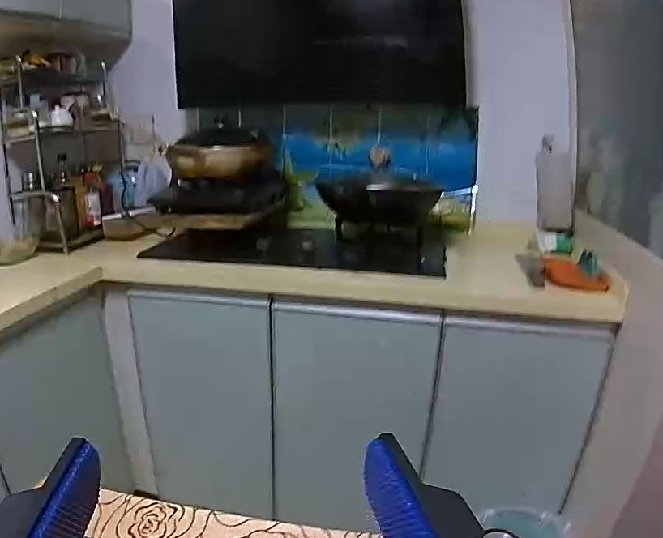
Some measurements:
In the actual world, the surface at (590,397) is how far from the surface at (245,369) (centimetres)? Leave out the unit.

78.7

Please estimate how far the surface at (615,209) lies from the surface at (335,432). In centimetres, please. Leave out the unit.

83.7

Which is farther from the spot the photo was taken from, the surface at (590,397) or the surface at (245,369)?

surface at (245,369)

Along the viewing direction, how far away is the surface at (319,301) (centimetres)? Leave out the unit.

103.9

depth of the surface at (362,29)
In centimetres, please. Leave out the unit.

127.2

Tell me: the surface at (46,83) or the surface at (615,209), which is nearer the camera?

surface at (615,209)

